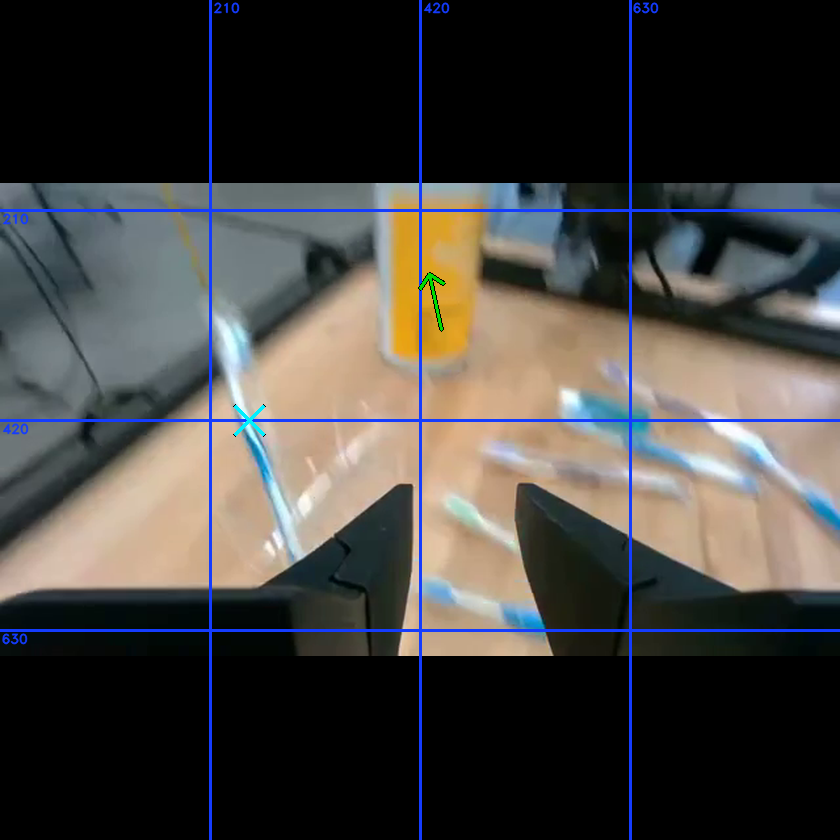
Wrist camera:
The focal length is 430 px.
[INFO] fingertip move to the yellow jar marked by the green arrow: Left 0.5 centimetres, up 5.1 centimetres, forward 32.2 centimetres
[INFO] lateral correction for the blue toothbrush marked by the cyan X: Left 17.9 centimetres
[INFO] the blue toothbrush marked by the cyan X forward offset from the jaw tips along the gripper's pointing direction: 29.0 centimetres
